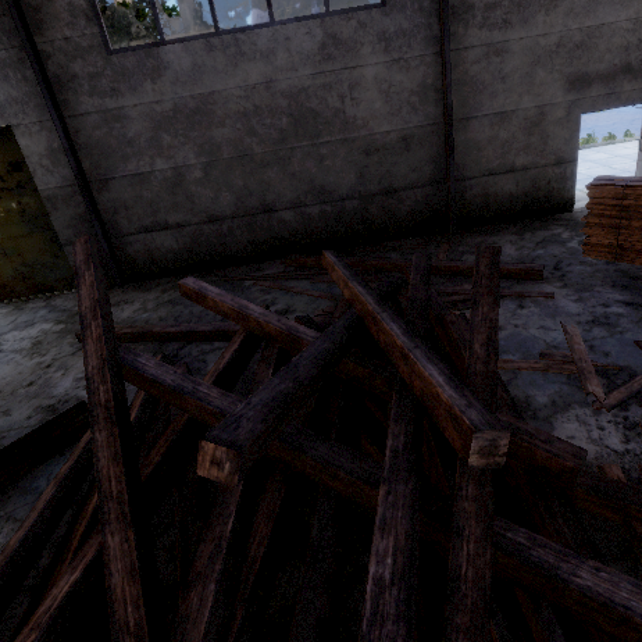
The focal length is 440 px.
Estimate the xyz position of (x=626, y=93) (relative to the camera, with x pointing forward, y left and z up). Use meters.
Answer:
(9.06, -6.54, 4.87)

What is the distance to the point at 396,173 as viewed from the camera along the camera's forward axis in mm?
9754

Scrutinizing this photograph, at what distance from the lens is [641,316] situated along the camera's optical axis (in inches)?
245

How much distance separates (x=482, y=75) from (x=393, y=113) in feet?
6.43

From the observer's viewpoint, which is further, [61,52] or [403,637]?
[61,52]

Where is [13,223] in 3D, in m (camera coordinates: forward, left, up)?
(10.32, 7.13, 2.30)

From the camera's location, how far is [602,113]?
22.9m

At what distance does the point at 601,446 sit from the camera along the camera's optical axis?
445cm

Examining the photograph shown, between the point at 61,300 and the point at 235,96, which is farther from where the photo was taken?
the point at 61,300

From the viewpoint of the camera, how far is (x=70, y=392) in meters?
7.00

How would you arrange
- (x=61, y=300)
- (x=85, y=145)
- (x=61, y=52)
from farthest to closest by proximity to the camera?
(x=61, y=300)
(x=85, y=145)
(x=61, y=52)

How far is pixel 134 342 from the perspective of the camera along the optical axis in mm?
8105

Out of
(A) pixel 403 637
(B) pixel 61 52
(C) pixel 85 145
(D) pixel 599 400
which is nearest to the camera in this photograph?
(A) pixel 403 637

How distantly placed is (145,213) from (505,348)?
8150mm

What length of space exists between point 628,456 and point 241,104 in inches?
346

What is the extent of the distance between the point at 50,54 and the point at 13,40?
0.69m

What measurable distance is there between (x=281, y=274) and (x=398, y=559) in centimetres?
758

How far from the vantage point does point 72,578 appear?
3.31m

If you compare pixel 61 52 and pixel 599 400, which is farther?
pixel 61 52

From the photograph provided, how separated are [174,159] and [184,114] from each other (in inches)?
37.8

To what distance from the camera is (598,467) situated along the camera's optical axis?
4.19 metres

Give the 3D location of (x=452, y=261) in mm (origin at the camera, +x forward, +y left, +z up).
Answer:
(8359, -2507, 1144)

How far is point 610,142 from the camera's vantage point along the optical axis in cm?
1614
